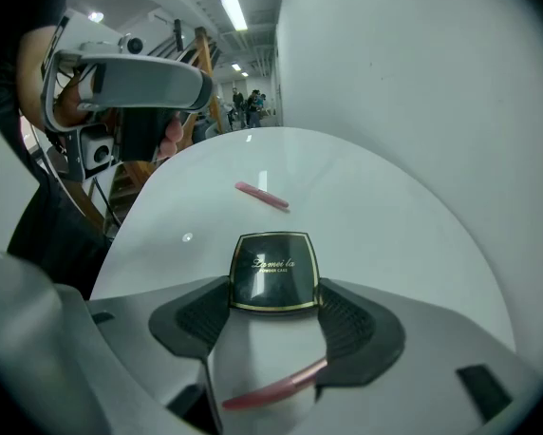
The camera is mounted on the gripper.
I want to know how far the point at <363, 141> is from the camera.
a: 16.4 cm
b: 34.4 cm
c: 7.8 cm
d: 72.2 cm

b: 34.4 cm

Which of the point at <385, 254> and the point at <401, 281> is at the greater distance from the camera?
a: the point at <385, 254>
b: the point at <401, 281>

a: the point at <385, 254>

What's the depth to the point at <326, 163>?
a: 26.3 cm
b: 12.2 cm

a: 26.3 cm

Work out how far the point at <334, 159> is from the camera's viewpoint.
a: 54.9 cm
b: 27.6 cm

b: 27.6 cm

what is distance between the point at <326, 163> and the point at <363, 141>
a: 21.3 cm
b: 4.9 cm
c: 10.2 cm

a: 21.3 cm

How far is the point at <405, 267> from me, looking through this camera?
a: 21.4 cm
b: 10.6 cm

b: 10.6 cm

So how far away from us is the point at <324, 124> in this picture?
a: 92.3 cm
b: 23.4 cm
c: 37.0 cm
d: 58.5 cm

d: 58.5 cm

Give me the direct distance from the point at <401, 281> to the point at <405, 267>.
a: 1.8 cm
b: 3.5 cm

a: 1.8 cm

